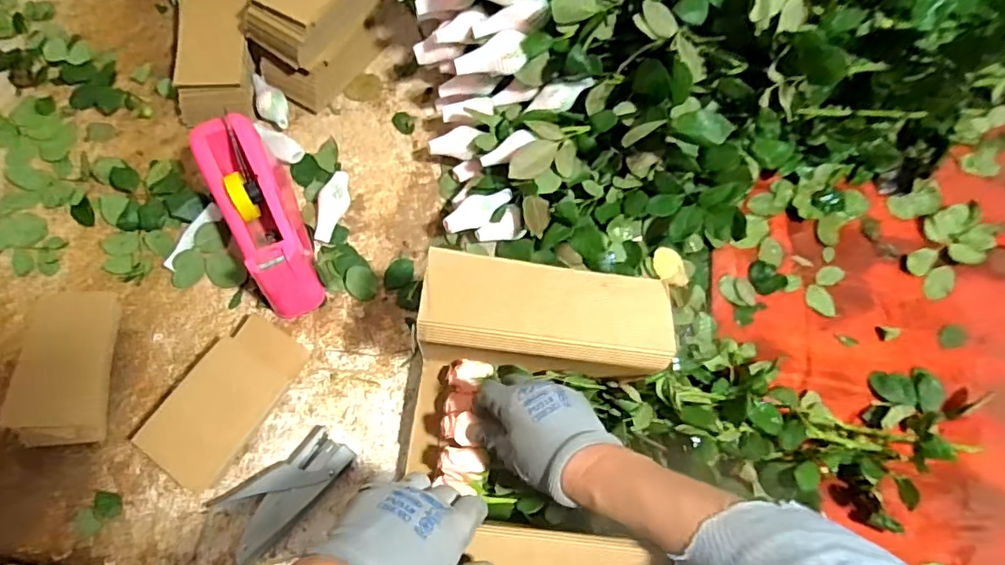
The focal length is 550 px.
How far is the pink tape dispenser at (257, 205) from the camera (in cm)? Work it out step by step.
Edge pixels: (216, 117), (311, 312)
Real size ≈ 23.6 cm
Size in the image = √((311 − 216)² + (312 − 117)²) = 217 px
Depth = focal length × real size / size in the image = 550 × 23.6 / 217 = 59.8 cm
